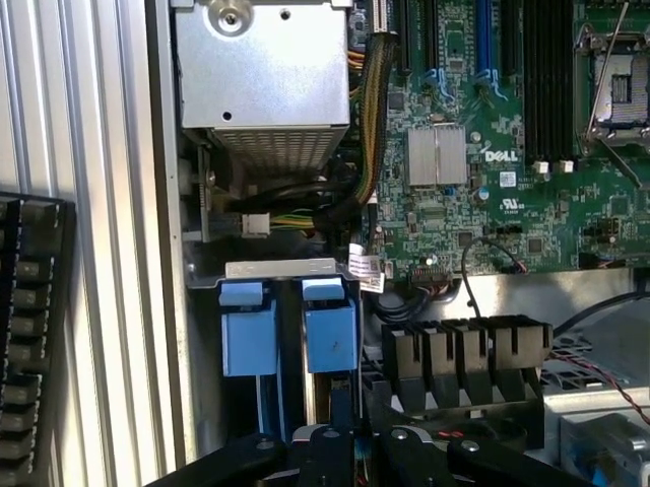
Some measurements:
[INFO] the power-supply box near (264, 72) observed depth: 14.6 centimeters.
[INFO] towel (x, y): No towel visible.
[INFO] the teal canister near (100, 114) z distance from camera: Not in view.
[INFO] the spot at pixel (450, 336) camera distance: 23.4 centimeters.
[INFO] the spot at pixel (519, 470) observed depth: 8.6 centimeters.
